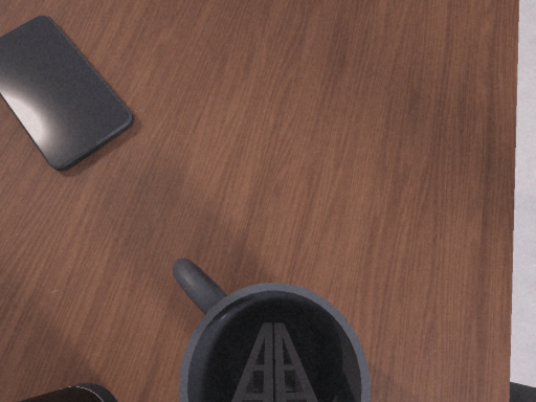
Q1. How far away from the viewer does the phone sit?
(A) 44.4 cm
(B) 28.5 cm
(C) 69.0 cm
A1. (B) 28.5 cm

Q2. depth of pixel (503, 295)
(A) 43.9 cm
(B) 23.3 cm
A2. (B) 23.3 cm

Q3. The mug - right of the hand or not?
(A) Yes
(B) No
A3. (B) No

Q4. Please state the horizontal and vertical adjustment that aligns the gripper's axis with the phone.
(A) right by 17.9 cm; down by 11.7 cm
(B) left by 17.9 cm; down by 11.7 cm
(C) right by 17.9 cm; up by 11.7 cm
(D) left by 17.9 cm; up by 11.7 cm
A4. (D) left by 17.9 cm; up by 11.7 cm

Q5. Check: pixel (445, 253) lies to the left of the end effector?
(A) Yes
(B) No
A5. (B) No

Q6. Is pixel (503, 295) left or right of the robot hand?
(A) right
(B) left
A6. (A) right

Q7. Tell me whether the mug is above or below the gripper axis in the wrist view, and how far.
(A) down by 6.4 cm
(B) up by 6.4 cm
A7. (A) down by 6.4 cm

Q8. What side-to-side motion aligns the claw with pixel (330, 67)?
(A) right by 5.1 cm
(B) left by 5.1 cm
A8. (A) right by 5.1 cm

